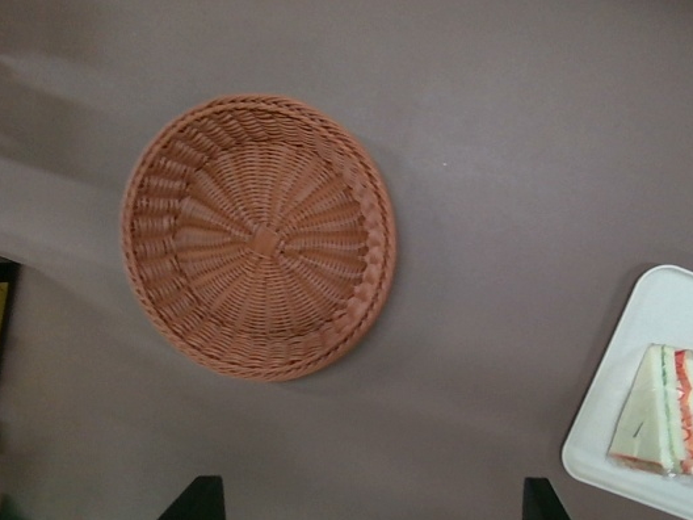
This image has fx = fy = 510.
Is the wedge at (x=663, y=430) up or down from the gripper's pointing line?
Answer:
down
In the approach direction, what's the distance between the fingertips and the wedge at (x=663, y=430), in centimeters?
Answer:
31.9
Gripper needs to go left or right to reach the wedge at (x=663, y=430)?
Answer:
right
